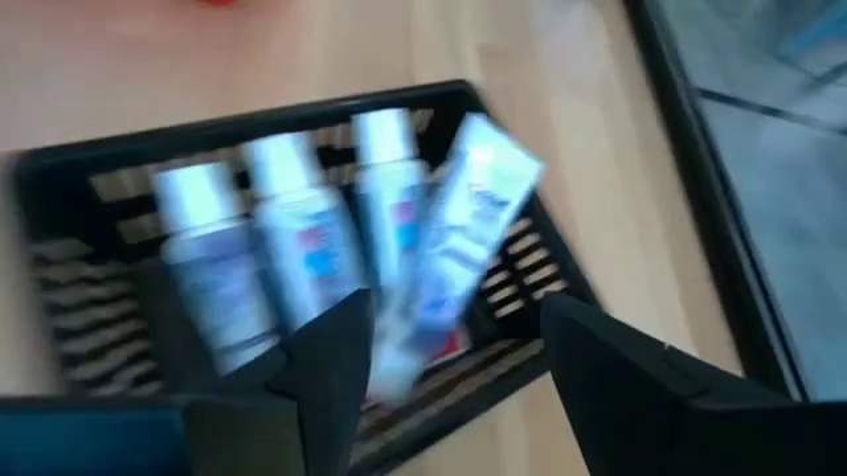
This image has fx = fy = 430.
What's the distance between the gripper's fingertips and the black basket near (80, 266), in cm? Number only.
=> 10.7
